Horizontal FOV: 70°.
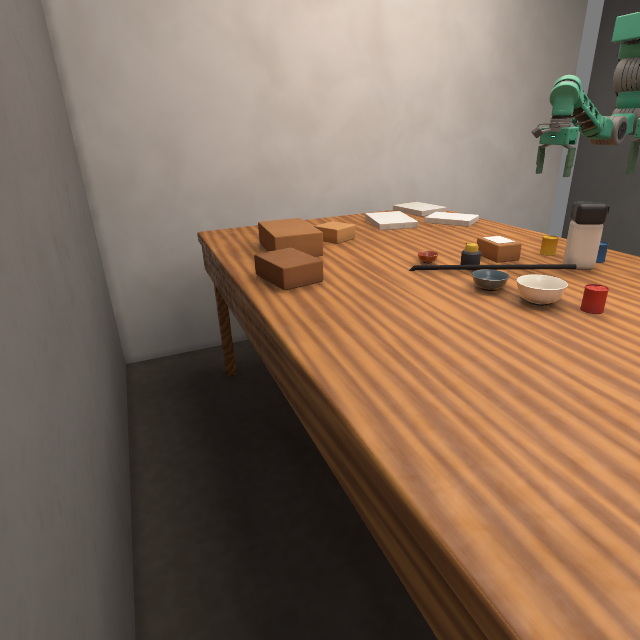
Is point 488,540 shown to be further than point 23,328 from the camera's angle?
No

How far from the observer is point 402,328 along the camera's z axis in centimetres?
106.1

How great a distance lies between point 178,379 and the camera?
235.2cm

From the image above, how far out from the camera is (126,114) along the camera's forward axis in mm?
2104

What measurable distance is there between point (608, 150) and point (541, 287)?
261.5 cm

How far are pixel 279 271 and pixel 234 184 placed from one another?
1274mm

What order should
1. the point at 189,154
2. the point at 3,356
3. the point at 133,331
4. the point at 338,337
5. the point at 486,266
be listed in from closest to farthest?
the point at 3,356 → the point at 338,337 → the point at 486,266 → the point at 189,154 → the point at 133,331

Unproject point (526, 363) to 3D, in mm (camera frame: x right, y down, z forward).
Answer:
(407, 86, 892)

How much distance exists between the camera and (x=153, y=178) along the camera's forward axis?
2.243m

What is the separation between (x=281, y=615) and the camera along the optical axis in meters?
1.204

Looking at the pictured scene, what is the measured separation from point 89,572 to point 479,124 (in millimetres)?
2989

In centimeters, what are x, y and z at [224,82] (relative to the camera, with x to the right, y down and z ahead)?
(-46.7, -116.1, 221.1)

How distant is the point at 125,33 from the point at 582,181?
3.126 m

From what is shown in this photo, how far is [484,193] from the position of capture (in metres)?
3.046

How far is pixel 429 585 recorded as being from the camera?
58.6cm

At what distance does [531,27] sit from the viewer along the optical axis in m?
2.738

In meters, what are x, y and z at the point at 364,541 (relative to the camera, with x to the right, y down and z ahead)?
(0.139, 0.689, 1.408)

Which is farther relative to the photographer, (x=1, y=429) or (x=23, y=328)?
(x=23, y=328)

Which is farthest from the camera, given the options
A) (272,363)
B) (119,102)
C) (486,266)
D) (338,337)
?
(119,102)

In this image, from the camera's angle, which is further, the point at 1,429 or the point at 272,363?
the point at 272,363

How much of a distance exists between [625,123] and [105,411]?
81.01 inches

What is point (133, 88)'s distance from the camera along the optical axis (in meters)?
2.078

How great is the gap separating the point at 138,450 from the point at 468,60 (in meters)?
2.738
